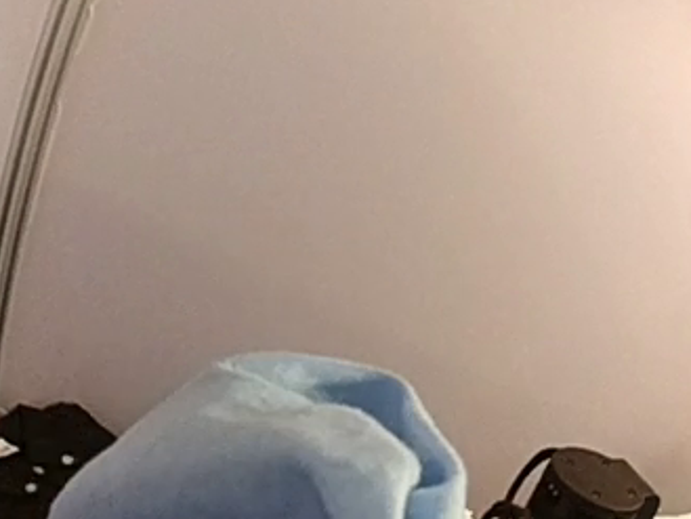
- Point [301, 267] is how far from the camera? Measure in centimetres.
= 70.4
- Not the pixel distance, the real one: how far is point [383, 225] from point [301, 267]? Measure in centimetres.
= 9.4
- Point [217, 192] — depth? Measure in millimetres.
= 709
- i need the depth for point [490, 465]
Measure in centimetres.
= 70.3
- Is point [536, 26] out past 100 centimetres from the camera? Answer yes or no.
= no
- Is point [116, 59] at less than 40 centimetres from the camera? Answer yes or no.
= no
